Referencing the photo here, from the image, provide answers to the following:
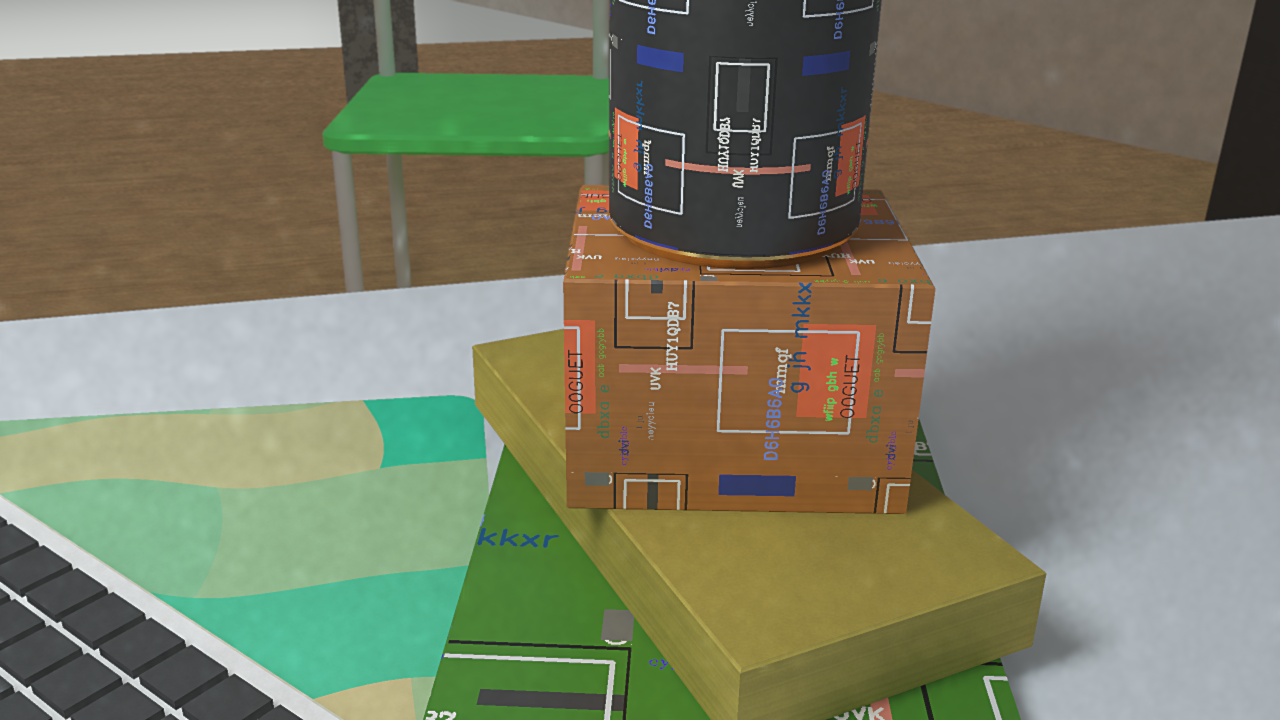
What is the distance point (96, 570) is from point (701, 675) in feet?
0.614

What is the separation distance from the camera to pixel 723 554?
0.333 meters

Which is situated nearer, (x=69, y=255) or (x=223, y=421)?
(x=223, y=421)

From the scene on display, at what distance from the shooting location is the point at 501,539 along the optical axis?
1.262ft

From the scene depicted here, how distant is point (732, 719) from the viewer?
11.77 inches

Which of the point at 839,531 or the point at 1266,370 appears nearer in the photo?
the point at 839,531

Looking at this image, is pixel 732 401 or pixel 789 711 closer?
pixel 789 711

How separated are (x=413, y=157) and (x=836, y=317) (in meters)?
3.063

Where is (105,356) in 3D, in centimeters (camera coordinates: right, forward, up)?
(-23.4, 52.3, 0.2)

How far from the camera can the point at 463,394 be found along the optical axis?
49.6 cm

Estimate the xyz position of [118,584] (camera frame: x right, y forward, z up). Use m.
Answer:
(-0.154, 0.355, -0.066)

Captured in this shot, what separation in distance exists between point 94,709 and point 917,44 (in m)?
3.870

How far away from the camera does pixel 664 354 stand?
329mm

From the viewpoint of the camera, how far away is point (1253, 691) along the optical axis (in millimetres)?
340

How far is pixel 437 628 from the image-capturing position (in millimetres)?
360

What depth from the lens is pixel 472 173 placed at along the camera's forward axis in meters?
3.141

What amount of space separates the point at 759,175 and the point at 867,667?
13.1 centimetres

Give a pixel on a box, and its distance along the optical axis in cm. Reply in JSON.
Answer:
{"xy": [743, 373], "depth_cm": 33.2}
